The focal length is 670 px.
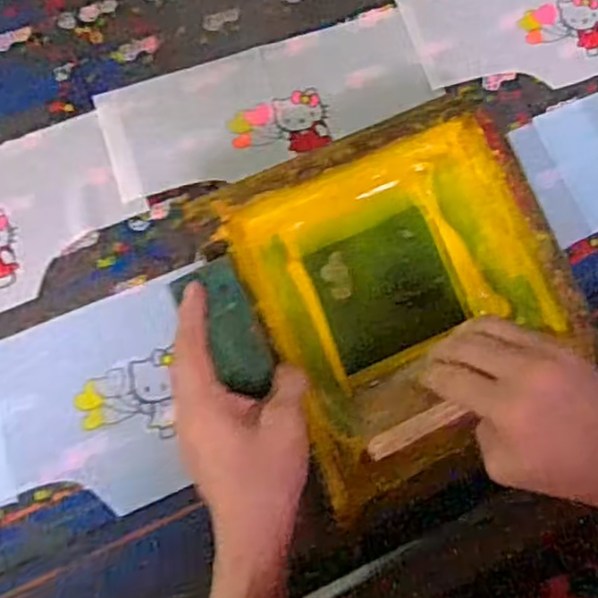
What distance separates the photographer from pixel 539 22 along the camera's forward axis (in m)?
0.56

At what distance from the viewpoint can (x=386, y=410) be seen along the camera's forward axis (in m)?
0.42

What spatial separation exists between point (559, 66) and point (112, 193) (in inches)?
15.62

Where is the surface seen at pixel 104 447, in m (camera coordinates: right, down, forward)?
(-0.136, 0.104, 0.543)

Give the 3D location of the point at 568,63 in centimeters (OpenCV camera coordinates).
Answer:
(23.9, -20.8, 54.8)

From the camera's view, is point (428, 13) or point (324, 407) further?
point (428, 13)

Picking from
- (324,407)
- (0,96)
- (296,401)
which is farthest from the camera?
(0,96)

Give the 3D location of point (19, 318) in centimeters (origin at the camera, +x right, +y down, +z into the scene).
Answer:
(-20.8, 1.1, 56.8)

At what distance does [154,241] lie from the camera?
1.850 ft

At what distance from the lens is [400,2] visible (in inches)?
22.59

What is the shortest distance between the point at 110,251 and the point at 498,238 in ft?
1.00

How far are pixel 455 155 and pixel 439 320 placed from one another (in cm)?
12.8

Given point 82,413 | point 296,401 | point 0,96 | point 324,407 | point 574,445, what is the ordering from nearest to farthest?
1. point 574,445
2. point 296,401
3. point 324,407
4. point 82,413
5. point 0,96

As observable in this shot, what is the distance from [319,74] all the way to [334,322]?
0.22 m

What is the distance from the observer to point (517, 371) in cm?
37.4

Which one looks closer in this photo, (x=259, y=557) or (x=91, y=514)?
(x=259, y=557)

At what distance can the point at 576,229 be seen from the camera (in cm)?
52.2

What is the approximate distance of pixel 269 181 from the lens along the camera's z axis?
48.5 cm

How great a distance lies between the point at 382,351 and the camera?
0.50m

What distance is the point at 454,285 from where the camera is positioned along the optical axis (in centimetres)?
49.6

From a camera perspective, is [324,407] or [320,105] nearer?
[324,407]

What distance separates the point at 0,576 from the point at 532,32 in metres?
0.59

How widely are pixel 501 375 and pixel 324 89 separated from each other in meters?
0.31
